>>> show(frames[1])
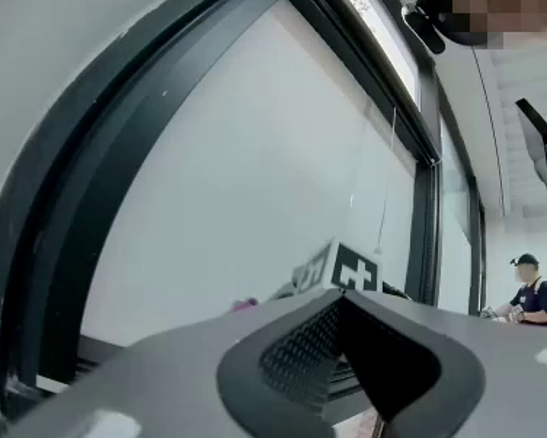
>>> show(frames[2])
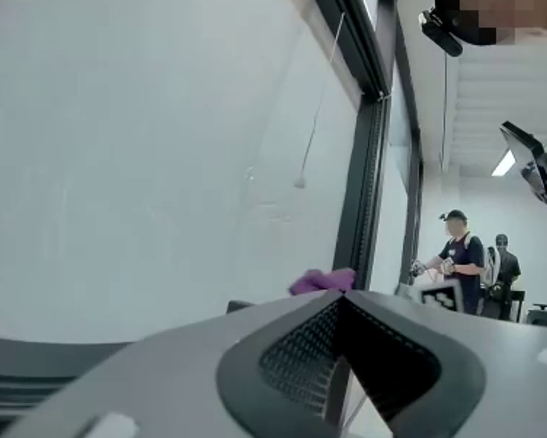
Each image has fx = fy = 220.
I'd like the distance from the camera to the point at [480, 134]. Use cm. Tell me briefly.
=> Depth: 230.1 cm.
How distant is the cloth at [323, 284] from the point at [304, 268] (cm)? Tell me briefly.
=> Around 23.2 cm.
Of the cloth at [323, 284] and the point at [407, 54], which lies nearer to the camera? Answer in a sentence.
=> The cloth at [323, 284] is closer to the camera.
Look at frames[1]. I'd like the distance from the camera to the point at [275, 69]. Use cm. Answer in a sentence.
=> It's roughly 38.5 cm from the lens.
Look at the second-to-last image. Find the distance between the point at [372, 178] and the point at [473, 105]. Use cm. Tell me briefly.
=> 202.2 cm or so.
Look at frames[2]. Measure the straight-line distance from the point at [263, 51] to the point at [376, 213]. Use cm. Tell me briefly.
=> Straight line: 56.0 cm.
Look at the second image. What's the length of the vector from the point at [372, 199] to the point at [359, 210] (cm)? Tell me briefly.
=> Somewhere around 5.7 cm.
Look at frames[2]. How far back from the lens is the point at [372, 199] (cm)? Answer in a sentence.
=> That's 64.6 cm.
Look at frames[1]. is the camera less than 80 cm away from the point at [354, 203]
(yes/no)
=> Yes
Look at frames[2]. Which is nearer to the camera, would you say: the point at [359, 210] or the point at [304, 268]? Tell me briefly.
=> Going with the point at [304, 268].
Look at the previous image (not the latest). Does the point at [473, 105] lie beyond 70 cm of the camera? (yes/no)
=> Yes
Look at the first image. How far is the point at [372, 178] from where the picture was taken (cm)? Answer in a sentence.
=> It's 58.7 cm away.
